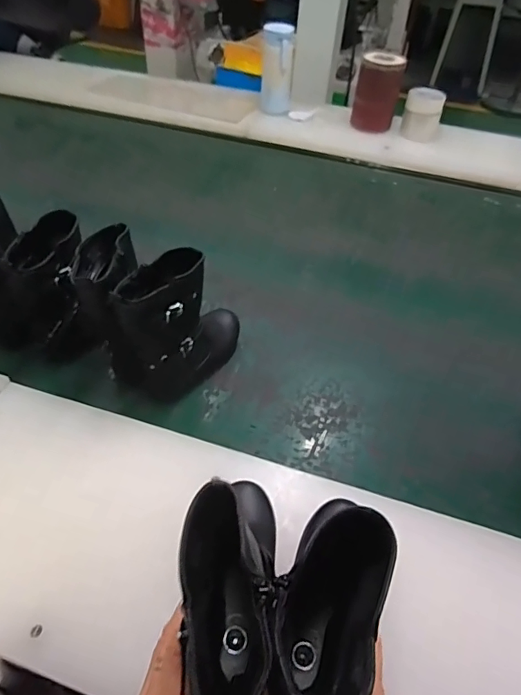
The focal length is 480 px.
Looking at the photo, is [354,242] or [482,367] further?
[354,242]

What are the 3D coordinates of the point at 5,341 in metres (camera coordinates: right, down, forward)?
(-0.359, -0.008, 0.669)

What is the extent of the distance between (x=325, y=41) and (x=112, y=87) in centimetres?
58.3

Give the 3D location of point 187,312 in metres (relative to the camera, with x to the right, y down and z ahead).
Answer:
(-0.085, -0.041, 0.552)

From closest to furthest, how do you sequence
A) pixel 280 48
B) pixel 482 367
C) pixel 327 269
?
pixel 482 367
pixel 327 269
pixel 280 48

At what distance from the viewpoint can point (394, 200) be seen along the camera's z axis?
1.034 m

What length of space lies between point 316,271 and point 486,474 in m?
0.437

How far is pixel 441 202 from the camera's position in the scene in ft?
3.366

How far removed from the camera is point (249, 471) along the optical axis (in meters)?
0.508

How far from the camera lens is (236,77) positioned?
131.4 centimetres

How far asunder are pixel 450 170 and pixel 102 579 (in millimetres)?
1104

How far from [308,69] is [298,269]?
72.1 cm

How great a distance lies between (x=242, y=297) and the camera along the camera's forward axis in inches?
30.82

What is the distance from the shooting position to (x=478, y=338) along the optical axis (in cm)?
75.5

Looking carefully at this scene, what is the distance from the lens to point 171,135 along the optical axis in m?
1.244

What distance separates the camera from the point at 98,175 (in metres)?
1.057

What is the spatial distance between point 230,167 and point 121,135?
348 mm

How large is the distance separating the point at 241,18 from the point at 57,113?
110.6 centimetres

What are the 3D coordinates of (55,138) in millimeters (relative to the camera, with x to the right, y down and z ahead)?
(-517, -527, 1199)

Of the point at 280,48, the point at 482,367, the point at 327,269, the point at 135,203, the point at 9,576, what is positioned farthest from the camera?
the point at 280,48

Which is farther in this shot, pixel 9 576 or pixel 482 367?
pixel 482 367

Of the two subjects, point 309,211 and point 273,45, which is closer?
point 309,211

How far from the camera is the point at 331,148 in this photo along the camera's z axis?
3.709 ft
